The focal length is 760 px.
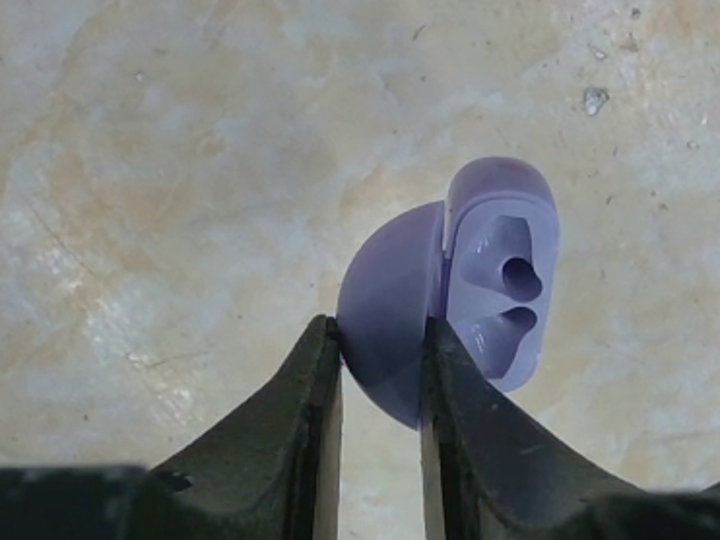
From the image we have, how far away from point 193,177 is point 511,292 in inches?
4.94

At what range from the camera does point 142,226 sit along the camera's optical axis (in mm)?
238

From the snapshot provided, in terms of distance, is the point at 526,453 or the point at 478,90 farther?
the point at 478,90

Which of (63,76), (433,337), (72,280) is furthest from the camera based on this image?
(72,280)

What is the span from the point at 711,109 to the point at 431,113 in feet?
0.309

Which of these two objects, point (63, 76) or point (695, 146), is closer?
point (63, 76)

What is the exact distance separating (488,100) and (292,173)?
6.6 cm

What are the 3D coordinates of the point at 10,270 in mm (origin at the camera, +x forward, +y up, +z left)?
(238, 0, 109)

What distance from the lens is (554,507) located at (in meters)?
0.069

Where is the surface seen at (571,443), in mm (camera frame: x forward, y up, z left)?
(284, -65, -80)

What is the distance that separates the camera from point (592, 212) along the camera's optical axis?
0.831 feet

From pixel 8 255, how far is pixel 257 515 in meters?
0.197

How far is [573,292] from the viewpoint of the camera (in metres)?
0.263

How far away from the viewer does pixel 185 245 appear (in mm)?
242

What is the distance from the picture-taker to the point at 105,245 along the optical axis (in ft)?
0.783

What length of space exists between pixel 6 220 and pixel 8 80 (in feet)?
0.139

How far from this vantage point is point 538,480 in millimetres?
78

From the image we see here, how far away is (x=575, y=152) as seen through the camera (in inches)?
9.65

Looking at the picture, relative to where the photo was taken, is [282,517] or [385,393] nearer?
[282,517]

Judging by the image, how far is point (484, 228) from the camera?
137 millimetres

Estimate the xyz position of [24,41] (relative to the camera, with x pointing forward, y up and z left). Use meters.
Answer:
(0.216, 0.065, 0.096)

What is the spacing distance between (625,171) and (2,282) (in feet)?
0.669

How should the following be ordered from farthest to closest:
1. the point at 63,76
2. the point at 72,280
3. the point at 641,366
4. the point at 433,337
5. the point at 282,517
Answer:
the point at 641,366
the point at 72,280
the point at 63,76
the point at 433,337
the point at 282,517
